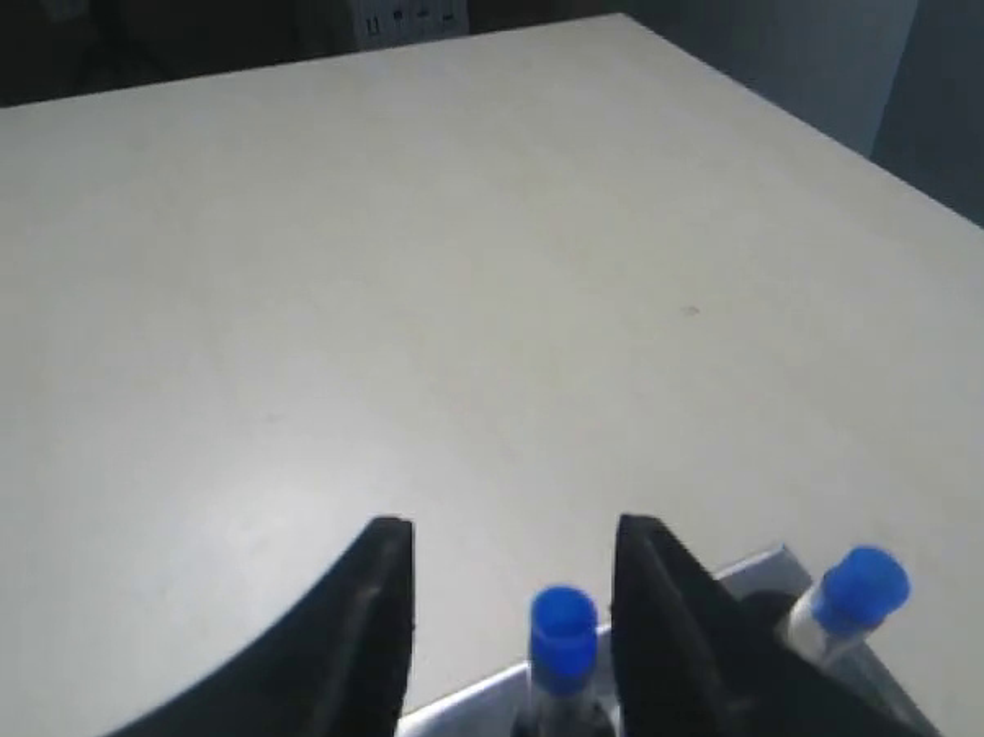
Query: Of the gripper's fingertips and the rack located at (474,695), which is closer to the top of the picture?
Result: the gripper's fingertips
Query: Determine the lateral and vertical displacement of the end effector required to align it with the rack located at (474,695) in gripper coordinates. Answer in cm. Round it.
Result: 1 left, 5 down
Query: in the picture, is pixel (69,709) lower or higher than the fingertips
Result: lower
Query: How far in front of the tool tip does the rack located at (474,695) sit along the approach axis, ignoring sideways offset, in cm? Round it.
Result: 3
